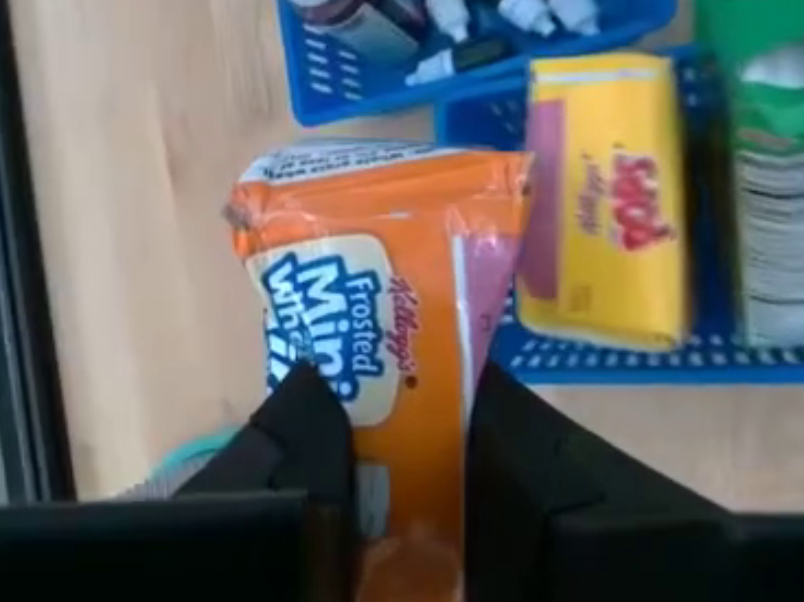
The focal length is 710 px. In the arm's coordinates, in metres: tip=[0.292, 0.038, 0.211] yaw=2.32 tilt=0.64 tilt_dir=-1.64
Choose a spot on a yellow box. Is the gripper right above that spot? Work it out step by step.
Yellow box: pixel (605, 265)
Where the gripper would land: (391, 360)
Offset right in the picture ≈ 0.023 m
Offset up in the picture ≈ 0.019 m
Picture right, in the arm's axes = (cos(yaw), sin(yaw)) = (cos(2.32), sin(2.32)) = (-0.681, 0.732)
Picture up, in the arm's axes = (-sin(yaw), cos(yaw)) = (-0.732, -0.681)
Move = offset right × picture right + offset up × picture up = 0.023 × (-0.681, 0.732) + 0.019 × (-0.732, -0.681) = (-0.030, 0.004) m
Goal = tip + move = (0.292, 0.038) + (-0.030, 0.004) = (0.262, 0.042) m
Distance to move = √((-0.030)² + 0.004²) = 0.030 m
Lined up (within 0.02 m)? 0.030 ≥ 0.02, so no
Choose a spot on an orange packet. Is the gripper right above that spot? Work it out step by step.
Orange packet: pixel (375, 222)
Where the gripper would land: (391, 360)
Offset right in the picture ≈ 0.009 m (measured parallel to the ground, though from here the point appears left of the landing spot)
Offset up in the picture ≈ 0.018 m
Picture right, in the arm's axes = (cos(yaw), sin(yaw)) = (cos(2.32), sin(2.32)) = (-0.681, 0.732)
Picture up, in the arm's axes = (-sin(yaw), cos(yaw)) = (-0.732, -0.681)
Move = offset right × picture right + offset up × picture up = 0.009 × (-0.681, 0.732) + 0.018 × (-0.732, -0.681) = (-0.019, -0.006) m
Goal = tip + move = (0.292, 0.038) + (-0.019, -0.006) = (0.273, 0.032) m
Distance to move = √((-0.019)² + (-0.006)²) = 0.01992 m
Lined up (within 0.02 m)? 0.01992 < 0.02, so yes
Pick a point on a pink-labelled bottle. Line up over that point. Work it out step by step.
Pink-labelled bottle: pixel (351, 3)
Where the gripper would land: (391, 360)
Offset right in the picture ≈ -0.070 m
Offset up in the picture ≈ 0.127 m
Picture right, in the arm's axes = (cos(yaw), sin(yaw)) = (cos(2.32), sin(2.32)) = (-0.681, 0.732)
Picture up, in the arm's axes = (-sin(yaw), cos(yaw)) = (-0.732, -0.681)
Move = offset right × picture right + offset up × picture up = -0.070 × (-0.681, 0.732) + 0.127 × (-0.732, -0.681) = (-0.045, -0.138) m
Goal = tip + move = (0.292, 0.038) + (-0.045, -0.138) = (0.247, -0.100) m
Distance to move = √((-0.045)² + (-0.138)²) = 0.145 m
Lined up to begin with (within 0.02 m)? 0.145 ≥ 0.02, so no
